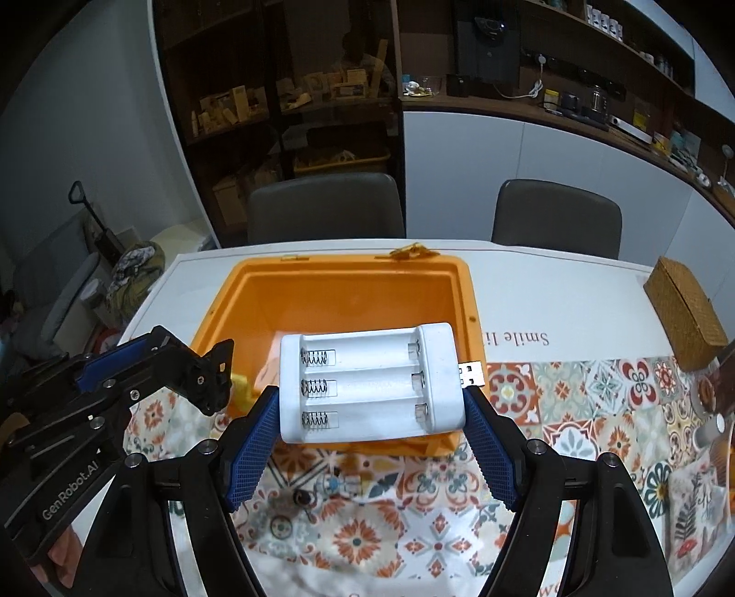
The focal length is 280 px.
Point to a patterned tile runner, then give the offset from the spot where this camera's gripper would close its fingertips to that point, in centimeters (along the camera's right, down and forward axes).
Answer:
(574, 395), offset (30.0, 8.1, 20.1)

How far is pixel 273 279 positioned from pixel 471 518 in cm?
38.5

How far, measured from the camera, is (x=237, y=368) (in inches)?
12.91

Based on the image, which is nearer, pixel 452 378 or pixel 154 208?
pixel 452 378

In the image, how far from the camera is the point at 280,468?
1.014 feet

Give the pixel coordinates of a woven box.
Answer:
[685, 312]

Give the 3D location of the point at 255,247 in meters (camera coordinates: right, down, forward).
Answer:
(-0.282, -0.168, 0.634)

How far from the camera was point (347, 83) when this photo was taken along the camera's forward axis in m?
0.761

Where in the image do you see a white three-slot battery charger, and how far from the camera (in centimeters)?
(368, 381), 11.7 centimeters

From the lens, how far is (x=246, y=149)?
114.6 centimetres

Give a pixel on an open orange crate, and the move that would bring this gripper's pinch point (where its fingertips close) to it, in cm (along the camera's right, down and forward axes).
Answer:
(349, 285), offset (-2.8, -7.5, 22.0)

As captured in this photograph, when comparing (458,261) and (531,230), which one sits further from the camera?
(531,230)

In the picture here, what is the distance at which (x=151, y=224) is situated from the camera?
1.380 meters

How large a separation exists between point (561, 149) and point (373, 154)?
27.90 inches

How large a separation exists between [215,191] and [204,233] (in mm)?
306

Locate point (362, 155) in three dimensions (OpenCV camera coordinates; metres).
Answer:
(-0.035, -0.617, 0.965)

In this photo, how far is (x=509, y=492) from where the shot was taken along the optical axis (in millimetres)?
62

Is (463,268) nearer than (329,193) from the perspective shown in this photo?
Yes

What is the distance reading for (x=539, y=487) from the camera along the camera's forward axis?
5.4cm

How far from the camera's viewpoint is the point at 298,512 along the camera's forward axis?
0.270 meters

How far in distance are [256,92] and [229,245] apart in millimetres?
720
